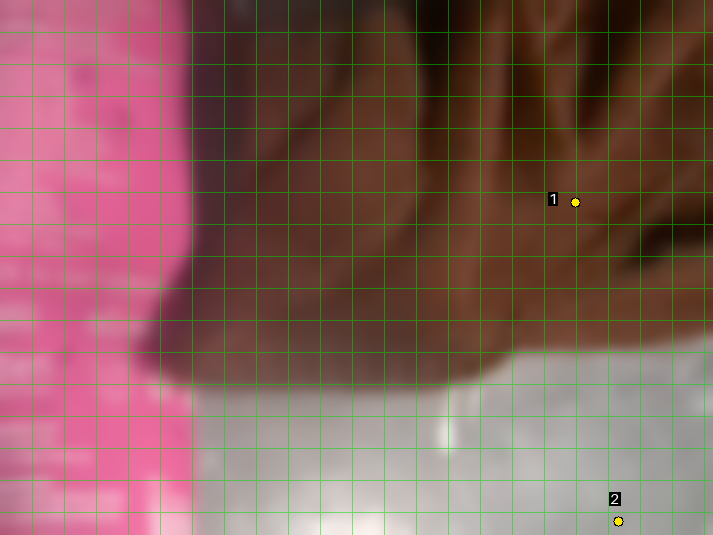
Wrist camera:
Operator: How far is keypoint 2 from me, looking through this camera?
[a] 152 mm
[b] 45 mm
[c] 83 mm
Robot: [a] 152 mm
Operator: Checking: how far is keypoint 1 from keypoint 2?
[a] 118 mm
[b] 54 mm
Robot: [b] 54 mm
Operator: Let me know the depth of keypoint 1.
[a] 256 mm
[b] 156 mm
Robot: [b] 156 mm
